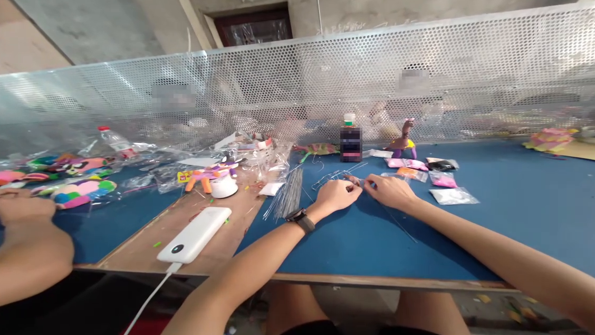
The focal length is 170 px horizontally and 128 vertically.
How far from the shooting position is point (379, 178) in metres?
0.39

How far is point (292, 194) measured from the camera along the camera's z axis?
1.646 feet

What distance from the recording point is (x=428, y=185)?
44.0cm

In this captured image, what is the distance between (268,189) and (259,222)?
11.5 cm

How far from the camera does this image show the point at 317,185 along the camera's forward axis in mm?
510

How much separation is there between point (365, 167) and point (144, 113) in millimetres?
1462

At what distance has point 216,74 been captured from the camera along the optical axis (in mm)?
619

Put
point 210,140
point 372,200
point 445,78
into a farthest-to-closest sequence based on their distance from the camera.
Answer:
point 210,140, point 445,78, point 372,200

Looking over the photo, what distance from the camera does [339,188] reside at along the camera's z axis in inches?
15.31

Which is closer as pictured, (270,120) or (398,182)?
(398,182)

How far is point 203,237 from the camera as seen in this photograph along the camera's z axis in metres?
0.41

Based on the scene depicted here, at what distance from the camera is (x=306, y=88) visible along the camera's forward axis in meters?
0.59

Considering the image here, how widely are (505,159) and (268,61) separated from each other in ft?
2.93

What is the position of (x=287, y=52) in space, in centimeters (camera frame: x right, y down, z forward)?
(-2.9, -49.0, 52.8)

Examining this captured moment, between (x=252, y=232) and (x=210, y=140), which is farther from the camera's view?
(x=210, y=140)

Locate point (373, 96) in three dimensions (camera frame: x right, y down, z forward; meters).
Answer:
(0.268, -0.331, 0.555)

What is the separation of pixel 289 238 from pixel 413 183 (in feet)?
1.25

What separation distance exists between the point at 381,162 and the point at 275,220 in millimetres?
417

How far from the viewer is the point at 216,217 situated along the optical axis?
1.473ft

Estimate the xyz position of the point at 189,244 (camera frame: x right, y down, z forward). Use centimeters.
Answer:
(-21.4, 20.5, 39.5)

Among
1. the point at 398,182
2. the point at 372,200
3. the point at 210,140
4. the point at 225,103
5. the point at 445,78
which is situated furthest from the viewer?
the point at 210,140

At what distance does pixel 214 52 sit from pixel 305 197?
0.68 metres

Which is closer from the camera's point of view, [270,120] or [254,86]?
[254,86]
